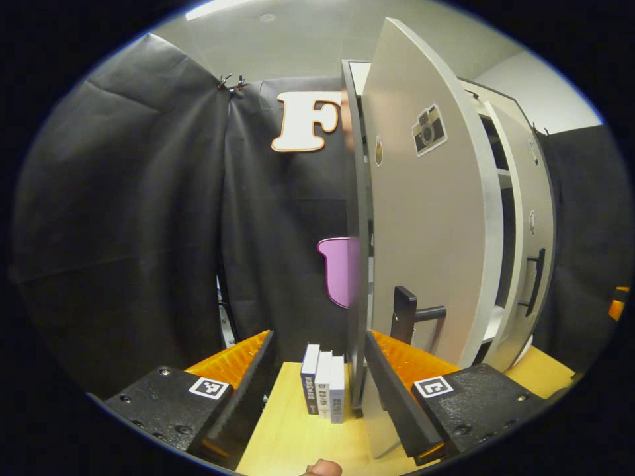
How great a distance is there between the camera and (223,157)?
0.603 m

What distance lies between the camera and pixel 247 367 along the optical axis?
8.5 cm

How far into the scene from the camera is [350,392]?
15.21 inches

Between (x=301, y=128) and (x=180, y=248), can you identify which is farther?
(x=301, y=128)

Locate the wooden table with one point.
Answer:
(289, 439)

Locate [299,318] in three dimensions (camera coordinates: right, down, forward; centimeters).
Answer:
(-6.5, 32.3, 69.7)

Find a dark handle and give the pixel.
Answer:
(411, 314)

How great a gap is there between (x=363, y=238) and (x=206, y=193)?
1.559ft

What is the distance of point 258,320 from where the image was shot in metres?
0.673

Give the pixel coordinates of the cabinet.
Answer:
(354, 198)

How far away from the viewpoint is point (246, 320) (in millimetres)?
663

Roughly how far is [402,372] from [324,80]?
36.31 inches

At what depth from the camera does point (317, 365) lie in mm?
465

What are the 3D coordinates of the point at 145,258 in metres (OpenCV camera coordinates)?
(-0.347, 0.046, 0.321)

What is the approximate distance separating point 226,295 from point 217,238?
0.224 m

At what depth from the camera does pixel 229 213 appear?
2.071 feet

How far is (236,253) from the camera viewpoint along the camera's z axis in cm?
64.5

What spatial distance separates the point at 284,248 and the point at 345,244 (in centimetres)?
19.9

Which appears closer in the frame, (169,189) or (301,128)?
(169,189)

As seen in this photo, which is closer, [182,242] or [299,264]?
[182,242]
